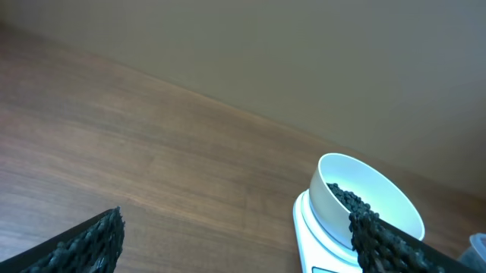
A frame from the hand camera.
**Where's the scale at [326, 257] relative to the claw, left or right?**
Right

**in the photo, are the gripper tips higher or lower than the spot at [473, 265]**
Higher

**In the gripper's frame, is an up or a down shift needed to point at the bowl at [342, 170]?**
Down

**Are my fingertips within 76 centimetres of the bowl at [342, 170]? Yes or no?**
Yes

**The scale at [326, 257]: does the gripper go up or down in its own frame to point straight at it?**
Down

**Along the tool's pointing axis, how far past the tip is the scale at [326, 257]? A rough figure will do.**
Around 16 centimetres

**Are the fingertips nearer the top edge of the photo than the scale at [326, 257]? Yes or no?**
Yes

